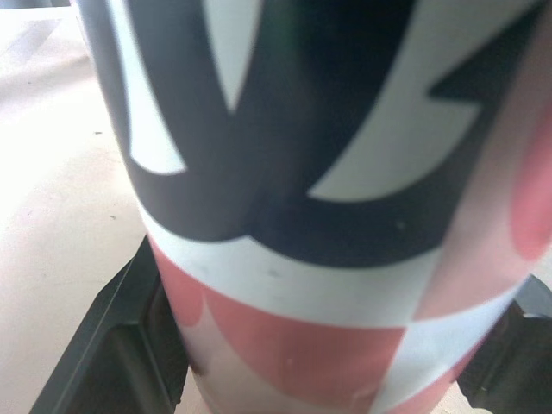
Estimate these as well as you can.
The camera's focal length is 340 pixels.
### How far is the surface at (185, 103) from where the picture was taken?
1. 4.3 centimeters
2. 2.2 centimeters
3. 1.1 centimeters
1

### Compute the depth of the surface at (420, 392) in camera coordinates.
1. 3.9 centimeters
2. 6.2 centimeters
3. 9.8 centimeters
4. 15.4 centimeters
2

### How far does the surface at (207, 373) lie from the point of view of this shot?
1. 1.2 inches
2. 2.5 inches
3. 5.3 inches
2

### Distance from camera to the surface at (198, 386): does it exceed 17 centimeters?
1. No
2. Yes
1

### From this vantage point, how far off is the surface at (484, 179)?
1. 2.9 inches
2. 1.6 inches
2

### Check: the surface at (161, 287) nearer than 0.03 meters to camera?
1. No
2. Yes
1

